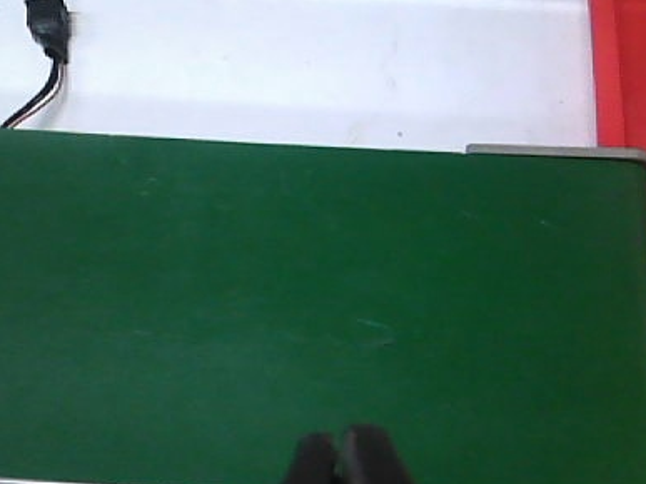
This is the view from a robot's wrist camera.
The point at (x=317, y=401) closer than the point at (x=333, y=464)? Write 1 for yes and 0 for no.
0
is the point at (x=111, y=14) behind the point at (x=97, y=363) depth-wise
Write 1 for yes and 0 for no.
1
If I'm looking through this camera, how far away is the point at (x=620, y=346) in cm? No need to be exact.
31
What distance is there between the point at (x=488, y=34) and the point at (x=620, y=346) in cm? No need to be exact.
23
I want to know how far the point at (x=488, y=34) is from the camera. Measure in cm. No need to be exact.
47
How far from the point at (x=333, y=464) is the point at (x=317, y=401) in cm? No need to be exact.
20
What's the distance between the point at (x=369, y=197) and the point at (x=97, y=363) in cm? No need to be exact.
13
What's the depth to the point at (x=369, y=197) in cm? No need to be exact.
34
